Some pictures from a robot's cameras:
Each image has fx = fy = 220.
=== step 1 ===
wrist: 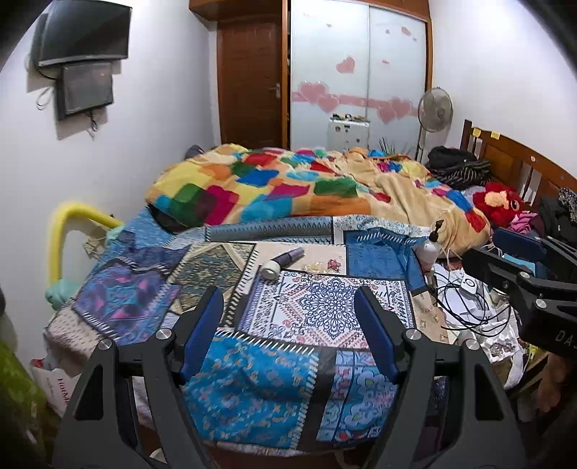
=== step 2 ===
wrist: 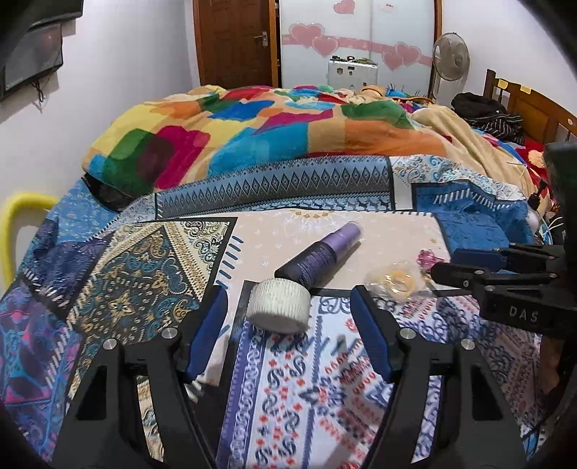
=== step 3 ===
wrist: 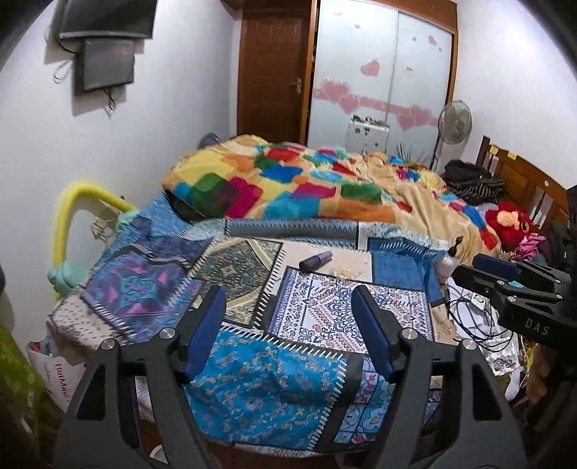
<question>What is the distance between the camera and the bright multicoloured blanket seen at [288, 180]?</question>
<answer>Around 799 mm</answer>
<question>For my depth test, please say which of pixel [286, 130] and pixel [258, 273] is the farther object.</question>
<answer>Pixel [286, 130]</answer>
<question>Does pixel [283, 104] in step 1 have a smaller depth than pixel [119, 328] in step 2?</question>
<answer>No</answer>
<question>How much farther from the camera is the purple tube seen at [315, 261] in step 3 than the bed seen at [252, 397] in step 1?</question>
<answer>180 mm</answer>
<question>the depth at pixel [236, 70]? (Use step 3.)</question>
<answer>Around 2202 mm</answer>
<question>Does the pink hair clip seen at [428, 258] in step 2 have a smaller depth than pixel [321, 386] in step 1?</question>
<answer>Yes</answer>
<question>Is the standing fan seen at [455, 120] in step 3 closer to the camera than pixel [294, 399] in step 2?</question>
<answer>No</answer>
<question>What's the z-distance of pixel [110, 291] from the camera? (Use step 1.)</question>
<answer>Around 361 mm</answer>
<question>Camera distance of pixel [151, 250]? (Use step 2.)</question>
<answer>Around 199 mm</answer>
